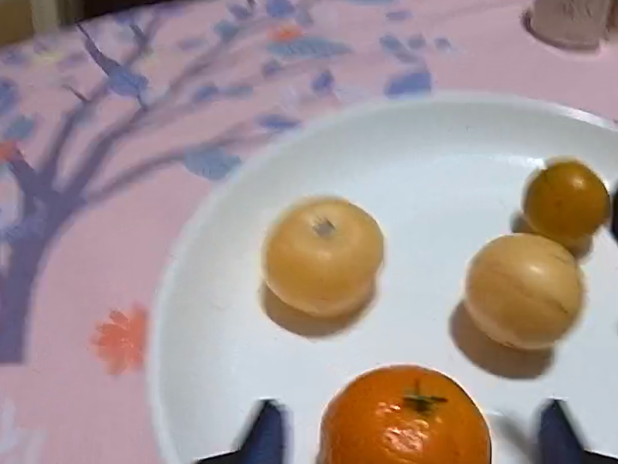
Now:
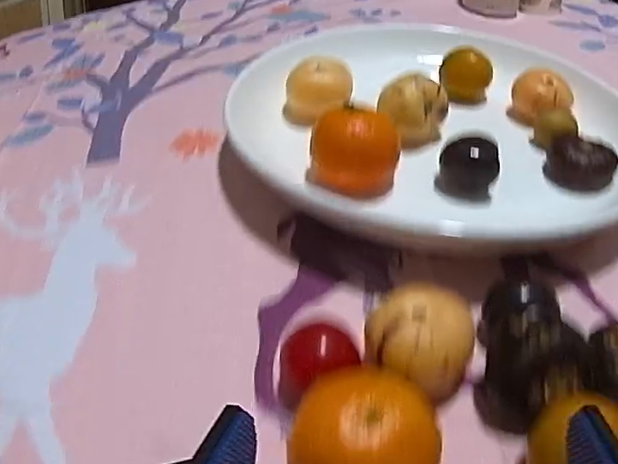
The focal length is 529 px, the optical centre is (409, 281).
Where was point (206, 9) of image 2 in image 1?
[185, 33]
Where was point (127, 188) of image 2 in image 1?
[32, 437]
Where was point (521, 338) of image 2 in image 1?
out of view
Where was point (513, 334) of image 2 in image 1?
out of view
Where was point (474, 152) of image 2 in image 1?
out of view
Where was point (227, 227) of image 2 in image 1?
out of view
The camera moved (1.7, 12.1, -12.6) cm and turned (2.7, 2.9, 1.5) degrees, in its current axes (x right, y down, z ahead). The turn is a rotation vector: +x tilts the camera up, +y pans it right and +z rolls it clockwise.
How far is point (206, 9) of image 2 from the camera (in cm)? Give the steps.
Match in image 1: (185, 33)
Lens distortion: too large to triangulate
Depth by eye ≈ 50.4 cm
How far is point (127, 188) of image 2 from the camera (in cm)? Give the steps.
Match in image 1: (32, 437)
Lens distortion: too large to triangulate
Depth by eye ≈ 26.9 cm
